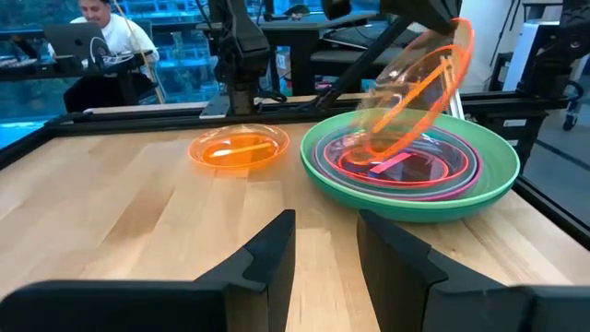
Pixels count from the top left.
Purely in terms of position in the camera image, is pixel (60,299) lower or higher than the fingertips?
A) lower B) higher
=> A
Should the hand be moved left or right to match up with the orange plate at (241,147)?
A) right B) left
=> B
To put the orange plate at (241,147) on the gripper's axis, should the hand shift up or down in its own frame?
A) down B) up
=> A
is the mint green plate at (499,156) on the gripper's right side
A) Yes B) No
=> A
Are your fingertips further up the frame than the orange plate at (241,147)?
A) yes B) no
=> B
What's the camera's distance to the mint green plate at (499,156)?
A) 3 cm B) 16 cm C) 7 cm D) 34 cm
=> D
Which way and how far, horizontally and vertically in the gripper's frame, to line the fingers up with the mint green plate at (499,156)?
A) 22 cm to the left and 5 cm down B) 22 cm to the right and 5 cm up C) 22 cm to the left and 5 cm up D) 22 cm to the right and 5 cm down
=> D
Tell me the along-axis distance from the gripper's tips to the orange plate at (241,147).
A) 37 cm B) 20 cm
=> A
